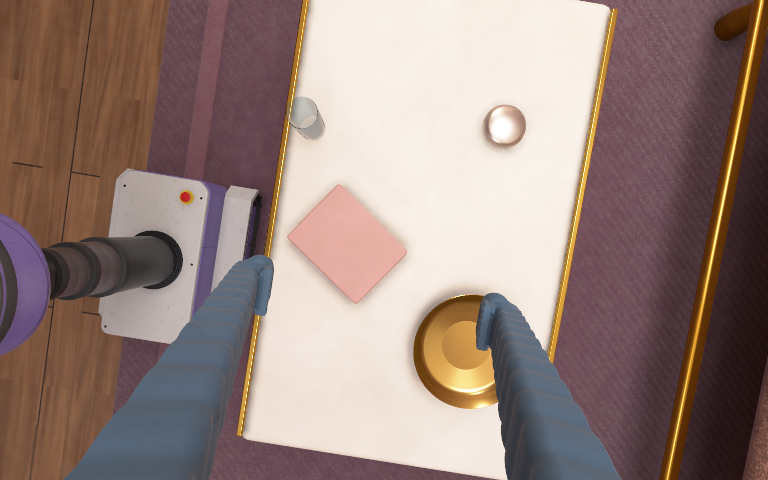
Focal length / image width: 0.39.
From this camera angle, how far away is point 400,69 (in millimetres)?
847

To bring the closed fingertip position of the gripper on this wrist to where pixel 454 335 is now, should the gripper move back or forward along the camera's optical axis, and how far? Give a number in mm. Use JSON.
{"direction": "forward", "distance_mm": 566}

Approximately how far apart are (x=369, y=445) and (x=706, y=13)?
2.04 metres

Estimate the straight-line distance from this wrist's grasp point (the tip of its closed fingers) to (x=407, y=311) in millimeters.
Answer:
593

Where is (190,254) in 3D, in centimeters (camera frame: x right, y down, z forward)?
(-65.0, 4.9, 106.2)

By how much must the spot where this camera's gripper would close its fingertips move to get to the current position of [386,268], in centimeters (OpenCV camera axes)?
(1.4, 2.0, 53.7)

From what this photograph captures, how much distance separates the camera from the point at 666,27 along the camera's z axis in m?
1.28

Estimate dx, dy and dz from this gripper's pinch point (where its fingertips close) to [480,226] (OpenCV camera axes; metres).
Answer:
(0.270, -0.092, 0.564)

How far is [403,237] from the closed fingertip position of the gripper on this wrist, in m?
0.57

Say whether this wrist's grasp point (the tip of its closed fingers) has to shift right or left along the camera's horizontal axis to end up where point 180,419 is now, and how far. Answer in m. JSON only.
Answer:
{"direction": "left", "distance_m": 0.041}

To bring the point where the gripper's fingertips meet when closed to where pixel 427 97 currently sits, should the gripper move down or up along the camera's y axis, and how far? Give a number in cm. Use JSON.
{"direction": "up", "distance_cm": 43.8}

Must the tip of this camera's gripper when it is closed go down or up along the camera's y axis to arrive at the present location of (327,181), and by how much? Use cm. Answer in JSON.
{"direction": "up", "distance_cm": 21.4}

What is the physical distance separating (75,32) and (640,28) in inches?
89.94

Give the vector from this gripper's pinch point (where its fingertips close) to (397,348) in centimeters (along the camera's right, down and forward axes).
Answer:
(4.5, 24.4, 57.4)

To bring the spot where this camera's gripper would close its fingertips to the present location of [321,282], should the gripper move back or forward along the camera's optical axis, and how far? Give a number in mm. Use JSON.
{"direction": "forward", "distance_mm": 568}

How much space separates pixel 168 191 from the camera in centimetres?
105.5

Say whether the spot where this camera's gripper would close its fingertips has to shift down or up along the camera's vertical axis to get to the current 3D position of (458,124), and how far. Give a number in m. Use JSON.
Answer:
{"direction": "up", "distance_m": 0.366}

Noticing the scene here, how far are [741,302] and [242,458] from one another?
218.1 cm

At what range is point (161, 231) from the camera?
1.06 m

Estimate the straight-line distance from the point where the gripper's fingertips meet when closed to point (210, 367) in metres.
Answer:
0.20
